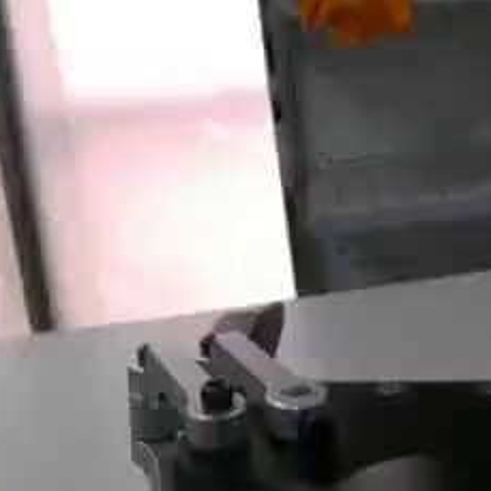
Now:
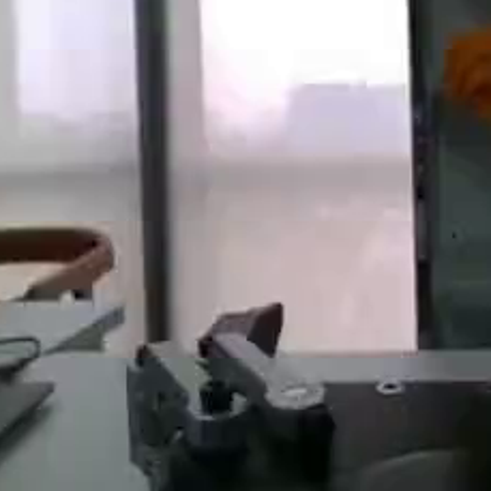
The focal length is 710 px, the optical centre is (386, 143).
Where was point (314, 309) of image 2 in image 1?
[198, 246]
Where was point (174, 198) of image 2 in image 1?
[33, 149]
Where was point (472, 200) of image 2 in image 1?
[344, 122]
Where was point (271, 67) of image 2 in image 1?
[120, 0]
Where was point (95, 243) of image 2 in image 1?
out of view
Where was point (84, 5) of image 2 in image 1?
out of view
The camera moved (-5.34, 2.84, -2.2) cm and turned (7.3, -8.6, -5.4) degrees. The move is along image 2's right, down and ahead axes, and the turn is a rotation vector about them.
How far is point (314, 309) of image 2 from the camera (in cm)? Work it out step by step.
Same point in image 1: (198, 246)
Lens distortion: small
Corrected for the turn = (198, 246) rotated by (-7.3, 8.6, 5.4) degrees = (292, 323)
Disparity in x = 292 - 314 = -22 px
Pixels from centre = 292 - 386 = -94 px
Depth = (focal length * move right - pixels from centre * move ahead) / disparity = (710 * (-5.34) - (-94) * (-2.2)) / (-22) = (-3791.4 - 206.8) / (-22) = -3998.2 / (-22) = 181.7 cm
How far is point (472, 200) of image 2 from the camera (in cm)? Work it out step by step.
Same point in image 1: (344, 122)
Lens distortion: small
Corrected for the turn = (344, 122) rotated by (-7.3, 8.6, 5.4) degrees = (449, 214)
Disparity in x = 449 - 472 = -23 px
Pixels from centre = 449 - 386 = 63 px
Depth = (focal length * move right - pixels from centre * move ahead) / disparity = (710 * (-5.34) - 63 * (-2.2)) / (-23) = (-3791.4 - (-138.6)) / (-23) = -3652.8 / (-23) = 158.8 cm
